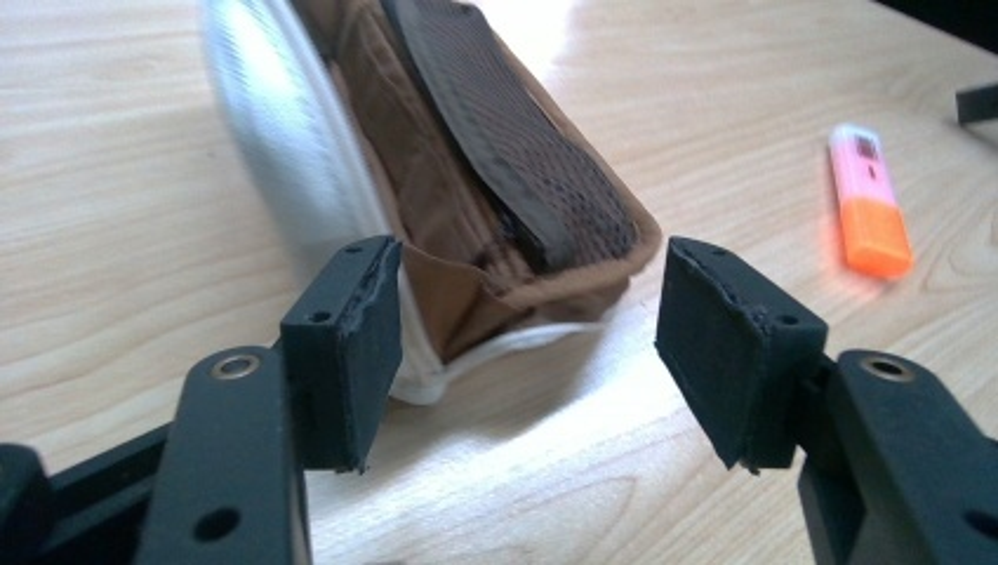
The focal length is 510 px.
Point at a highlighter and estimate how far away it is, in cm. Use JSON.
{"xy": [874, 234], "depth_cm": 22.9}
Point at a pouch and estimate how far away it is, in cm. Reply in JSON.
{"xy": [478, 177], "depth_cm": 16.9}
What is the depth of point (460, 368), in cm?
15.2
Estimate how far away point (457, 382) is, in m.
0.17
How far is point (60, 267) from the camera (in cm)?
18.2
